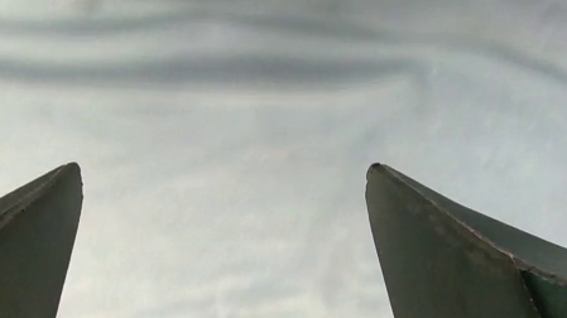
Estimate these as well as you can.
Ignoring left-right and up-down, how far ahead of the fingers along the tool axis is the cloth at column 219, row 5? 79 millimetres
